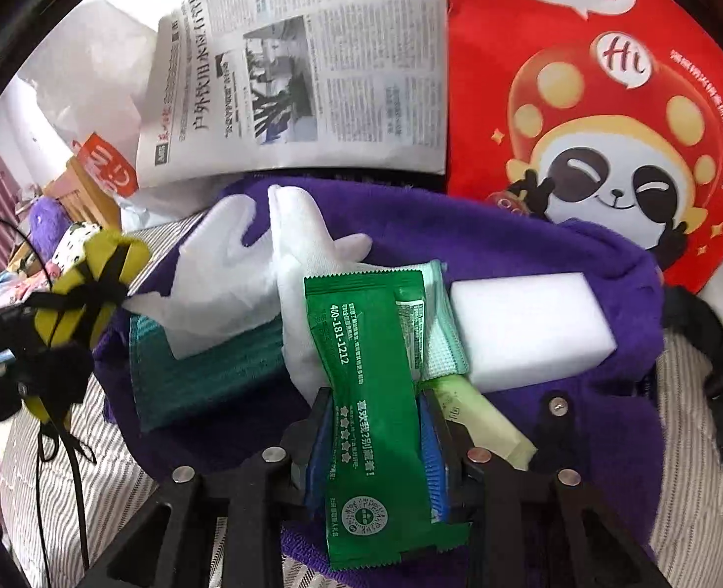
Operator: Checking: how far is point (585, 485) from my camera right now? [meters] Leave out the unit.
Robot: 0.051
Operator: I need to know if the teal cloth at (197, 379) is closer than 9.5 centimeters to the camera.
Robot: no
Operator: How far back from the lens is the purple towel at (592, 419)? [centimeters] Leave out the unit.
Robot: 10.7
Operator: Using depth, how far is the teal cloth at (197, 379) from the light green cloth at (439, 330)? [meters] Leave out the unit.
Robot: 0.120
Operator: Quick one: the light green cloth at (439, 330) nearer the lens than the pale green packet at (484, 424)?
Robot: no
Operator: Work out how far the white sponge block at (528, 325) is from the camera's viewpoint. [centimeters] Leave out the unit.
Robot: 12.4
